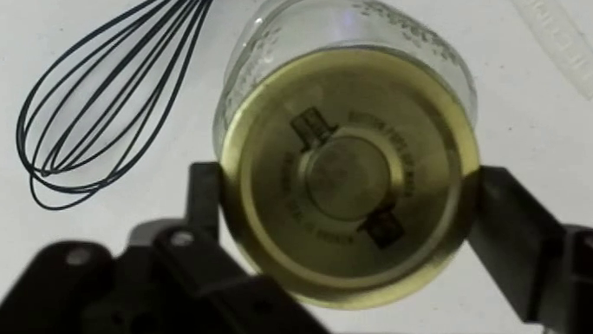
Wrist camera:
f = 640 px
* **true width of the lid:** 6.1 centimetres
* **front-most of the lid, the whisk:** the lid
